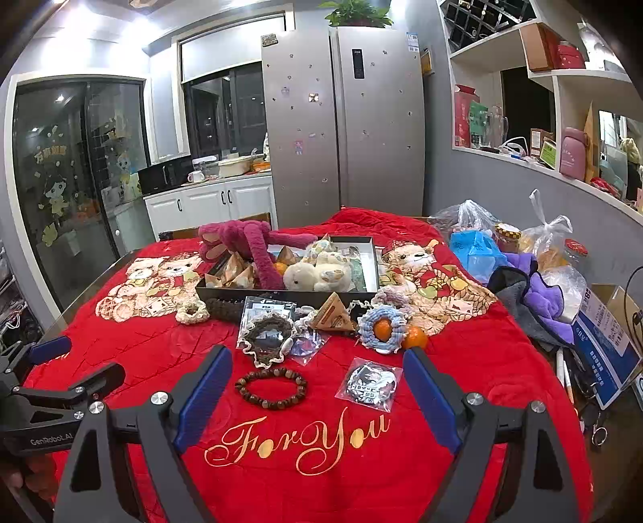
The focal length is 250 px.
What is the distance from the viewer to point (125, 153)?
1.50 metres

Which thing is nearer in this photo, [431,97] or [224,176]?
[431,97]

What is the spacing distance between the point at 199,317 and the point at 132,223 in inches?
86.12

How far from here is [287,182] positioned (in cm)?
134.0

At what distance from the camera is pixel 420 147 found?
1.17m

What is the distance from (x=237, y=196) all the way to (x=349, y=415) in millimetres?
1861

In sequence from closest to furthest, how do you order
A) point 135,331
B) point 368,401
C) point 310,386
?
point 368,401, point 310,386, point 135,331

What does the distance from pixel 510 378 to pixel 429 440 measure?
0.465 feet

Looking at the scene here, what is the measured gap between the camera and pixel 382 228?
63.0cm

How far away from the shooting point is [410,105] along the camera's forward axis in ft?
3.41

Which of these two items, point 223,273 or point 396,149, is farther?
point 396,149

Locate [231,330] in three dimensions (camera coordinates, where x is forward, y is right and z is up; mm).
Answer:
(357, -130, -80)

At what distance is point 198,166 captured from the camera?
1.91 m

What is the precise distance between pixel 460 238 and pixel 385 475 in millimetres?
479

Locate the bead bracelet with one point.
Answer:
(270,387)

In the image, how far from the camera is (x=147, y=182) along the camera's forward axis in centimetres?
170.8

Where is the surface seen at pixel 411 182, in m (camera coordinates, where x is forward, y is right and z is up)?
(1.283, 0.550, 0.556)

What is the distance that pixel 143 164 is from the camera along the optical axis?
1841 mm
